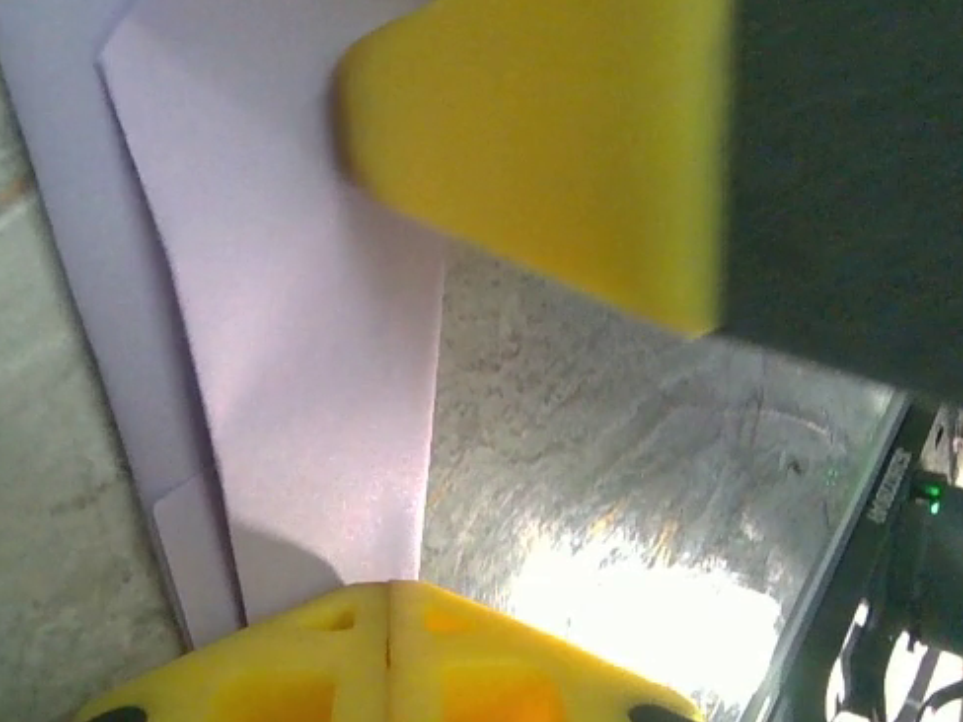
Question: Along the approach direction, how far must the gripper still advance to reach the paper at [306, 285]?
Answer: 0.7 centimetres forward.

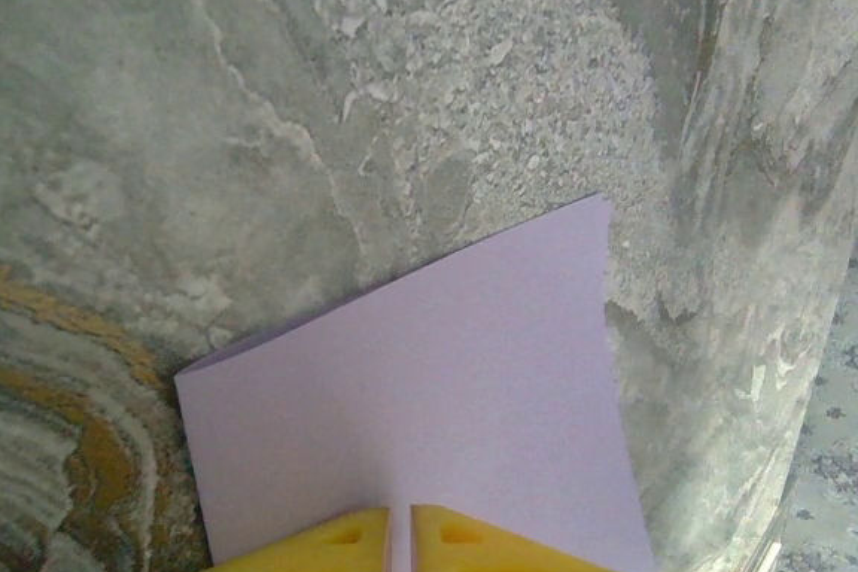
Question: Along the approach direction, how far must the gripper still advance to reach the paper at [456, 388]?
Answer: 1.7 centimetres forward.

